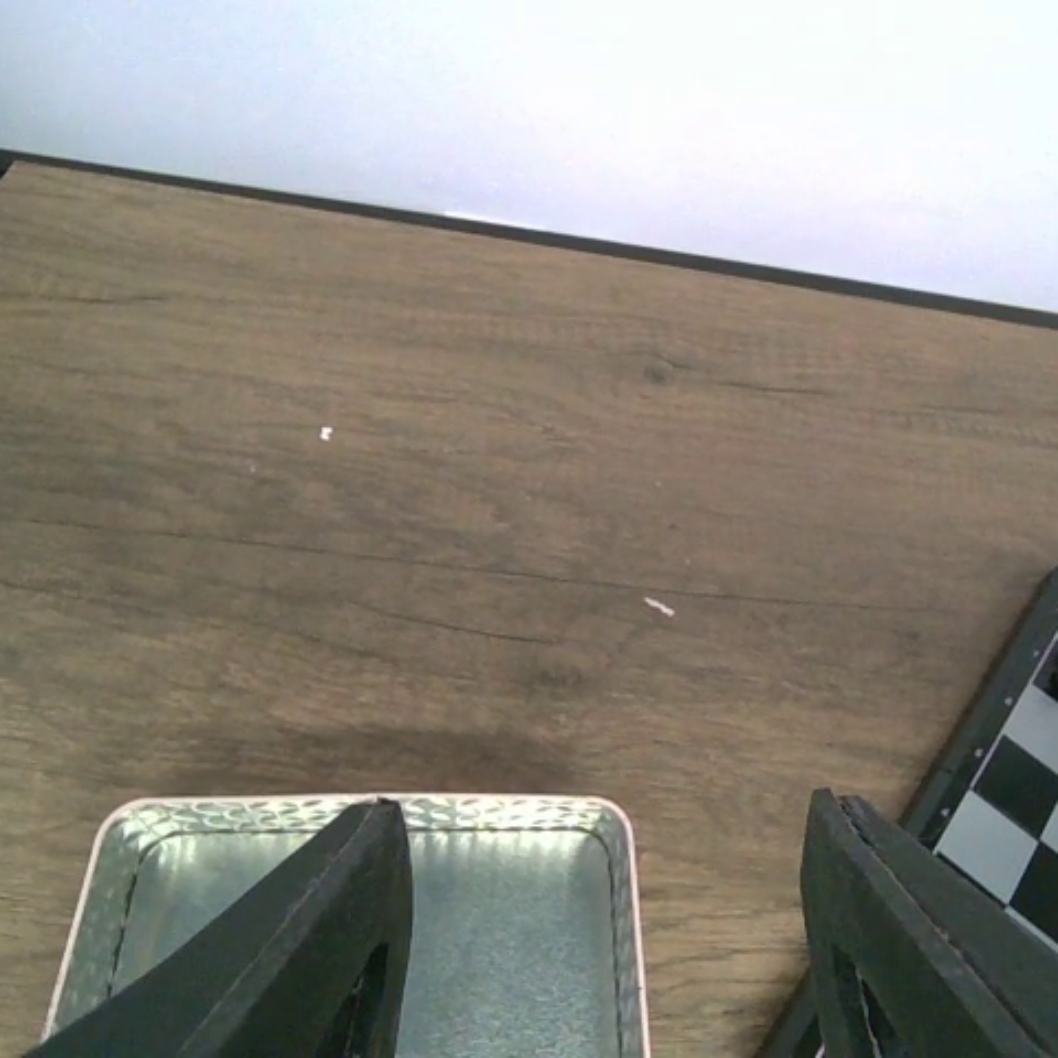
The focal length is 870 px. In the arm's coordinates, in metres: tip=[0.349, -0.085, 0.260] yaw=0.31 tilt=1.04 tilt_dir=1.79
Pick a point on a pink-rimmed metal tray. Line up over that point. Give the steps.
Pink-rimmed metal tray: at (510, 805)
Going straight down, the gripper lands at: (498, 1036)
Error right in the image ≈ -0.002 m
Error up in the image ≈ 0.069 m
Image right, in the arm's axes = (cos(yaw), sin(yaw)) = (cos(0.31), sin(0.31)) = (0.952, 0.305)
Image up, in the arm's axes = (-sin(yaw), cos(yaw)) = (-0.305, 0.952)
Move = error right × image right + error up × image up = -0.002 × (0.952, 0.305) + 0.069 × (-0.305, 0.952) = (-0.023, 0.065) m
Goal = tip + move = (0.349, -0.085) + (-0.023, 0.065) = (0.326, -0.020) m
Distance to move = √((-0.023)² + 0.065²) = 0.069 m
Already lined up (within 0.02 m)? 0.069 ≥ 0.02, so no
